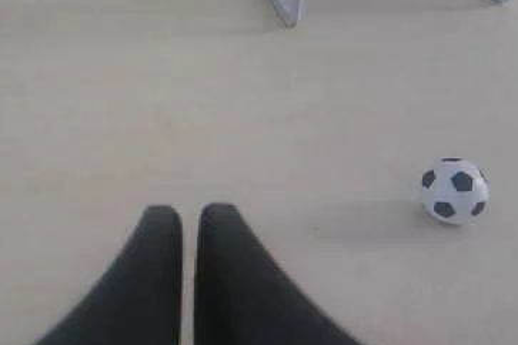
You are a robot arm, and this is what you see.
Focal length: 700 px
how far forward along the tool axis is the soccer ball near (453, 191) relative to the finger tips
~9.1 inches
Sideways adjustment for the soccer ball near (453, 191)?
right 5.3 inches
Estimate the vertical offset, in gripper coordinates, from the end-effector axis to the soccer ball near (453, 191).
down 4.0 inches
